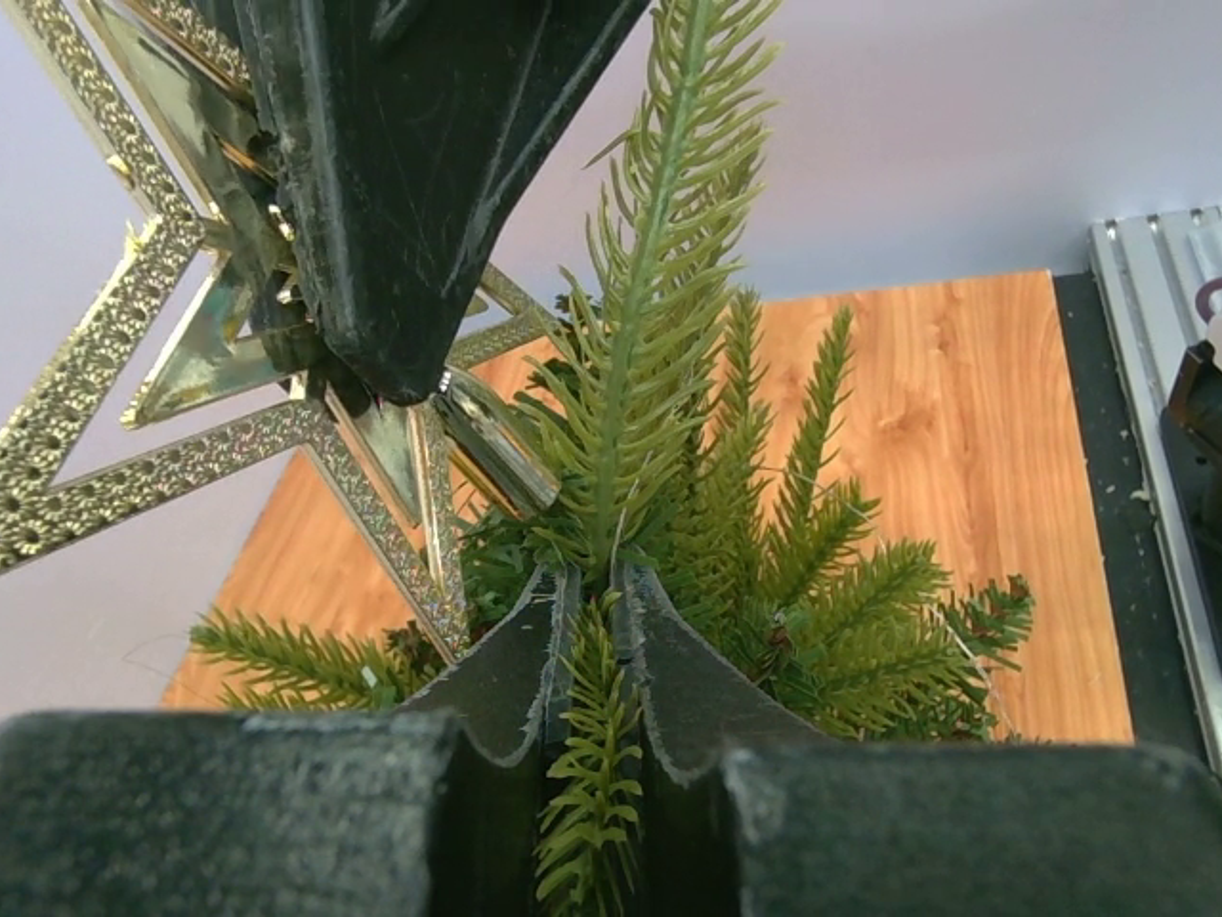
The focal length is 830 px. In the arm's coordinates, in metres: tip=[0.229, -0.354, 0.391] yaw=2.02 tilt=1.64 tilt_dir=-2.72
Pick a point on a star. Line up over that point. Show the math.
Star: pixel (14, 516)
Spot straight below the gripper: (597, 563)
Gap right in the picture ≈ -0.008 m
Gap up in the picture ≈ -0.055 m (measured in the arm's xy plane; from this camera angle, the point appears above the landing spot)
Picture right, in the arm's axes = (cos(yaw), sin(yaw)) = (cos(2.02), sin(2.02)) = (-0.434, 0.901)
Picture up, in the arm's axes = (-sin(yaw), cos(yaw)) = (-0.901, -0.434)
Move = gap right * picture right + gap up * picture up = -0.008 * (-0.434, 0.901) + (-0.055) * (-0.901, -0.434) = (0.053, 0.017) m
Goal = tip + move = (0.229, -0.354) + (0.053, 0.017) = (0.282, -0.337) m
Length of the move = sqrt(0.053^2 + 0.017^2) = 0.056 m
Lined up already (within 0.02 m)? 0.056 >= 0.02, so no
